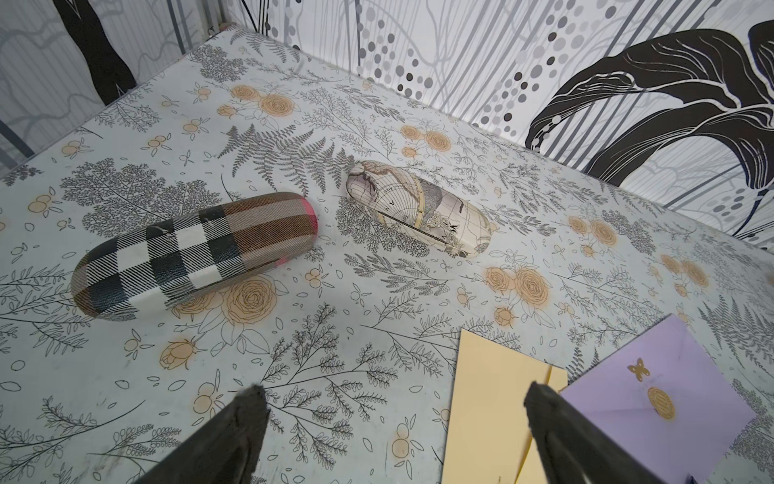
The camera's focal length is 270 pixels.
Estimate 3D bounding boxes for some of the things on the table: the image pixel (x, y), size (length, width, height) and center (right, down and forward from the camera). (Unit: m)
- plaid glasses case: [169, 263], [0.153, 0.057, 0.039], [-0.132, 0.009, 0.215] m
- beige patterned glasses case: [416, 207], [0.150, 0.051, 0.040], [0.030, -0.027, 0.283] m

